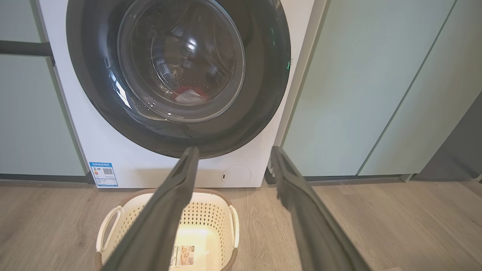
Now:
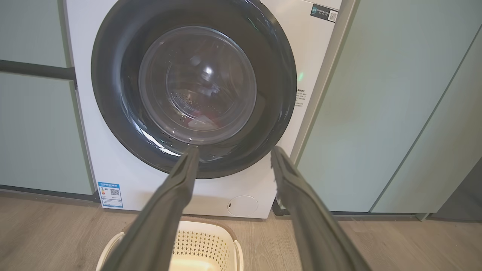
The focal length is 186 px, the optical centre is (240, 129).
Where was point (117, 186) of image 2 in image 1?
[110, 164]
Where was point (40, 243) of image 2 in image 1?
[38, 226]
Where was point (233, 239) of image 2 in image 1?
[228, 205]
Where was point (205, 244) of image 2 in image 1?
[202, 213]
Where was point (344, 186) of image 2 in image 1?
[332, 151]
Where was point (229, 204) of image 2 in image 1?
[223, 176]
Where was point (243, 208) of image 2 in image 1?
[236, 178]
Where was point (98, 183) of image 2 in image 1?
[89, 164]
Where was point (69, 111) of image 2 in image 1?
[49, 90]
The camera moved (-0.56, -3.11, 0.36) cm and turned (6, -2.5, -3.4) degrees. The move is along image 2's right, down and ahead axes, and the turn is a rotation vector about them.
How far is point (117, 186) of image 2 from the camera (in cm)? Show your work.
In image 1: (110, 164)
Lens distortion: small
Corrected for the turn = (110, 164) rotated by (-6, 2.5, 3.4) degrees = (117, 176)
Shift in y = 176 - 186 = -10 px
Pixels from centre = 176 - 129 = 47 px
Depth = (focal length × move down - pixels from centre × move ahead) / shift = (186 × (-3.11) - 47 × 0.36) / (-10) = (-578.46 - 16.92) / (-10) = -595.38 / (-10) = 59.5 cm
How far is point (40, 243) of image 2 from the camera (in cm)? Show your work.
In image 1: (38, 226)
Lens distortion: too large to triangulate
Depth ≈ 52.0 cm
